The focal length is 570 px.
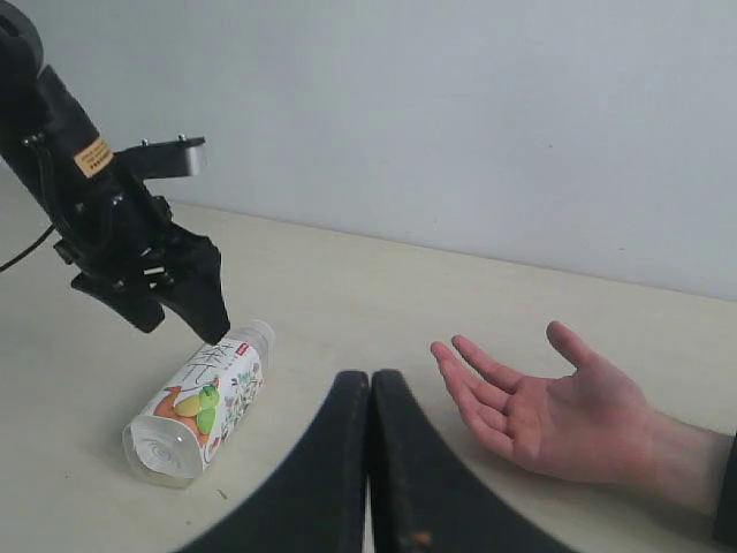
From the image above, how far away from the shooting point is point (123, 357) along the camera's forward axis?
2.094ft

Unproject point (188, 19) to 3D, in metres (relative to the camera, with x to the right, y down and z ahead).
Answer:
(-0.274, -0.362, 0.882)

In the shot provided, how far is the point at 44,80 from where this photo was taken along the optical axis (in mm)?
338

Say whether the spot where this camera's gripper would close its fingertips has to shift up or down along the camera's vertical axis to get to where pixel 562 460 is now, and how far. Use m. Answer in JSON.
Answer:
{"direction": "down", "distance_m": 0.112}

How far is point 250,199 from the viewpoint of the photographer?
3.265 feet

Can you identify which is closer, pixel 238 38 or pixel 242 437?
pixel 242 437

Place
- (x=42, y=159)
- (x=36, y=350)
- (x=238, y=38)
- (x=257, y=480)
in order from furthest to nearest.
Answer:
1. (x=238, y=38)
2. (x=36, y=350)
3. (x=257, y=480)
4. (x=42, y=159)

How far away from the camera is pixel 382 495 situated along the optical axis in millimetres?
87

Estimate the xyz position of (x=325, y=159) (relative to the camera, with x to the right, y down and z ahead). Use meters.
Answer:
(-0.063, -0.145, 0.873)

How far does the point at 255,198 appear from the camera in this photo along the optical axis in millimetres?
989

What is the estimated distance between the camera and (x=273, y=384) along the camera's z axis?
22.89 inches

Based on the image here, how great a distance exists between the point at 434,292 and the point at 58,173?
476 millimetres

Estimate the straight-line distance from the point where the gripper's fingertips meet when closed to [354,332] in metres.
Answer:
0.539

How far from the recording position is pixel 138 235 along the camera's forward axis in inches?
15.51

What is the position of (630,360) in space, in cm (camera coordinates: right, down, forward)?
(26.8, 10.8, 58.1)

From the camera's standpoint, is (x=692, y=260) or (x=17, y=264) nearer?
(x=692, y=260)

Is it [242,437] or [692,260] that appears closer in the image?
[242,437]

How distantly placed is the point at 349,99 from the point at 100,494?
568 mm

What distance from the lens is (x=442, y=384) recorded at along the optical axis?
56.5cm

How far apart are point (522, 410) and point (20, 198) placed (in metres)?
1.105

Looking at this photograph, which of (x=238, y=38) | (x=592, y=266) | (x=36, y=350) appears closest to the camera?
(x=36, y=350)

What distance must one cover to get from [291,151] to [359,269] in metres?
0.236

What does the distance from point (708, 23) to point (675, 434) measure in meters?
0.415

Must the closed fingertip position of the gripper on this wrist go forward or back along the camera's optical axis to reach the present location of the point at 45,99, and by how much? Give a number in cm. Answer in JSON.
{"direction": "forward", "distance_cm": 21.8}

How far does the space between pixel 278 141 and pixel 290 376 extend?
1.449 ft

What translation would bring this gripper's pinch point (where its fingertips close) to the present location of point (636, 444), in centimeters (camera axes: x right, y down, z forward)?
(17.6, 9.2, 25.7)

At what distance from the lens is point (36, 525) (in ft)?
1.461
